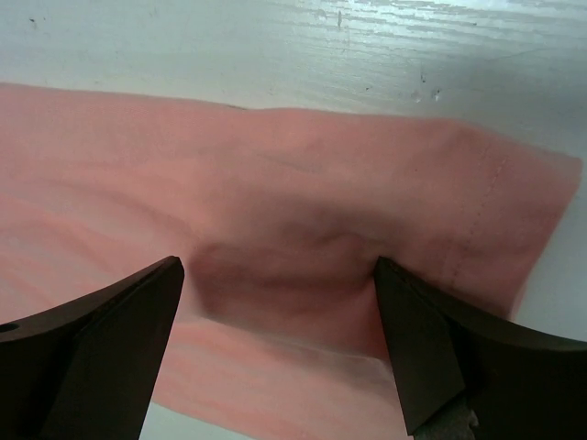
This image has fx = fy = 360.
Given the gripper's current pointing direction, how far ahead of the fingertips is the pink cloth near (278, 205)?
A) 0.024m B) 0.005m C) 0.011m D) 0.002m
A) 0.024m
